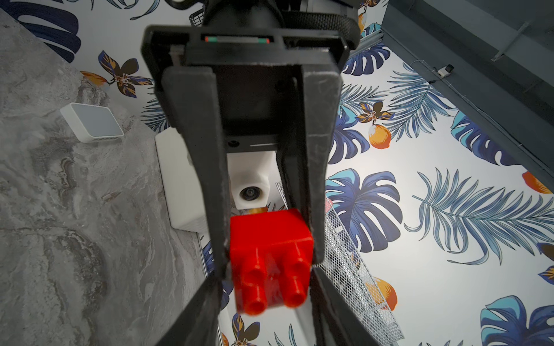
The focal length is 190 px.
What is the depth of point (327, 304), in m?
0.072
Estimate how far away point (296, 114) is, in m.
0.089
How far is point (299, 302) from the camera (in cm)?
7.7
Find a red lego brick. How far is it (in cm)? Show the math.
Position in the image: (272, 240)
Opposite edges: (231, 267), (312, 257)
Size in the image = √((312 − 231)² + (267 − 257)²) = 82 px
Real size ≈ 3.3 cm
Depth = focal length × real size ÷ size in the image = 190 × 3.3 ÷ 82 = 7.6 cm
